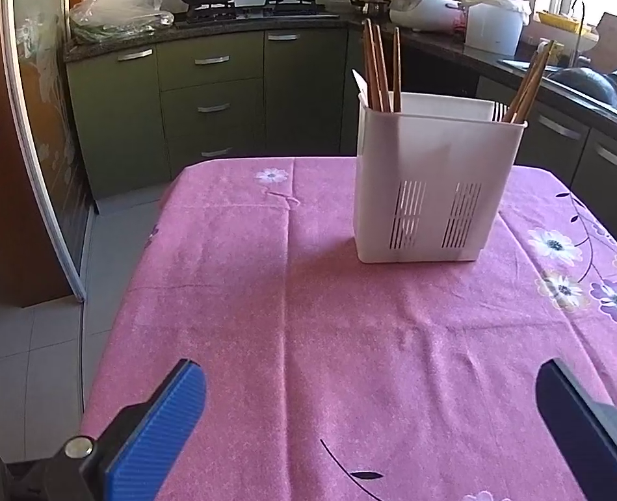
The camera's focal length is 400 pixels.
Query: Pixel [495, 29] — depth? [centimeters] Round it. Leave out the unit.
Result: 110
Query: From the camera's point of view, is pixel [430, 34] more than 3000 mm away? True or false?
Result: false
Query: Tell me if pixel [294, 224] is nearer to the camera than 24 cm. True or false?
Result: false
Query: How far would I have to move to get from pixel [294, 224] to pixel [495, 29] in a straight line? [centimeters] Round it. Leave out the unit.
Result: 116
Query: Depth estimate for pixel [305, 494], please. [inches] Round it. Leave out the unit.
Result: 9
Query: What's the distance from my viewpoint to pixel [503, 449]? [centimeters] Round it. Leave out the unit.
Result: 23
